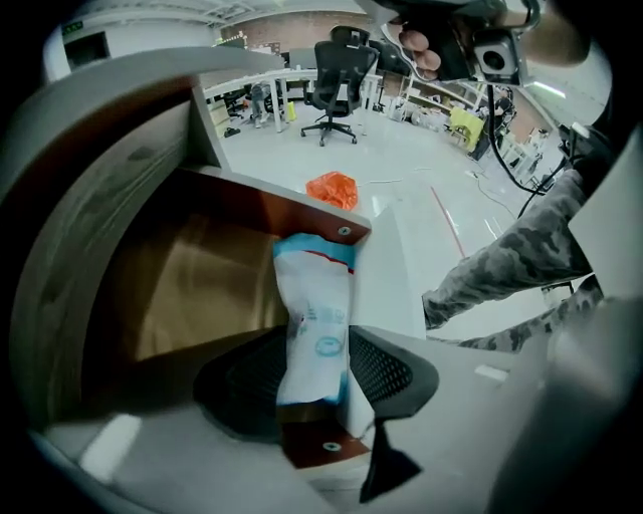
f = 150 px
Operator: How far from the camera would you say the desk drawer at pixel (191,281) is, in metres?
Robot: 0.105 m.
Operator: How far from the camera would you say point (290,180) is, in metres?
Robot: 1.120 m.
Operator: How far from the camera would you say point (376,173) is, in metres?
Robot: 1.186 m.
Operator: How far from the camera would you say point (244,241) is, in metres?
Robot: 0.136 m.
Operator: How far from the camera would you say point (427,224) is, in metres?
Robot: 0.930 m.
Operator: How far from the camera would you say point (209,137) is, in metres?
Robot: 0.084 m.
